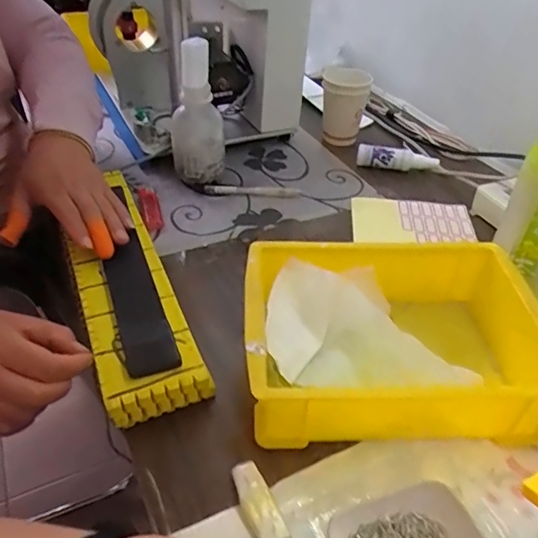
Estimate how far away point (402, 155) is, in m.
0.718
